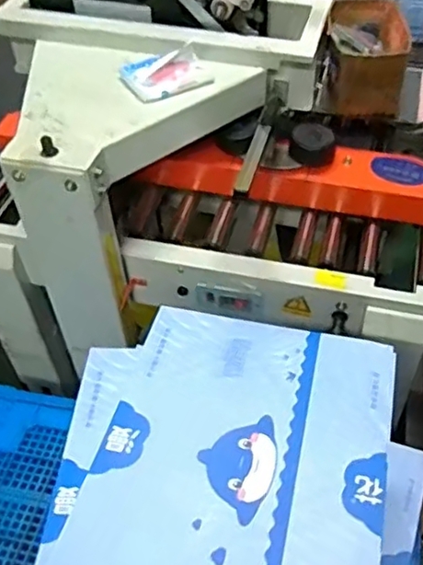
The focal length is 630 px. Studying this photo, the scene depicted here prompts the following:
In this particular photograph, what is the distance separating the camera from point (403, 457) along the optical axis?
0.997 metres

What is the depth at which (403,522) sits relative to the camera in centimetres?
92.1

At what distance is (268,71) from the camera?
108.4 centimetres

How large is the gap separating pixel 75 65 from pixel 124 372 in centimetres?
57.5

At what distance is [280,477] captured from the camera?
26.27 inches

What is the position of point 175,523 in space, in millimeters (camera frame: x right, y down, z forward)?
(-35, 241, 629)

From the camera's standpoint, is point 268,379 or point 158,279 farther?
point 158,279

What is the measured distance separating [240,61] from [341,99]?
19.5cm

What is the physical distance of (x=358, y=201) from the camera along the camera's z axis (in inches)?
45.40

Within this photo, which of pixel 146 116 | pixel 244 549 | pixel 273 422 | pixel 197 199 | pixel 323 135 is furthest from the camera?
pixel 197 199

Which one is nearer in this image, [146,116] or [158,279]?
[146,116]

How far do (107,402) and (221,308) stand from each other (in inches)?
14.23

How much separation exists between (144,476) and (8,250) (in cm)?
66.8

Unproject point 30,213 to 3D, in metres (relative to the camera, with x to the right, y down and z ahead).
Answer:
(-0.272, -0.103, 0.983)

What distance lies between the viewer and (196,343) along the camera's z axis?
2.659 ft

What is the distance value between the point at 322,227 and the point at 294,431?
512 millimetres

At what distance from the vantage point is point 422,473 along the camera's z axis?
0.978 m

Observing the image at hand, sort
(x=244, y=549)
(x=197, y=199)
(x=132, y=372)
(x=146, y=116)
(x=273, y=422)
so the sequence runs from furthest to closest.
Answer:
(x=197, y=199), (x=146, y=116), (x=132, y=372), (x=273, y=422), (x=244, y=549)

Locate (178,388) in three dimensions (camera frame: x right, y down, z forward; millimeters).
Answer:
(-38, 128, 757)

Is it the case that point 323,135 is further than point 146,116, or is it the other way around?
point 323,135

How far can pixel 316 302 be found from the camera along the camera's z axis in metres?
1.044

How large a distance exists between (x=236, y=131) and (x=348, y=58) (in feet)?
0.739

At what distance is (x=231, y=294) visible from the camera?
1.089m
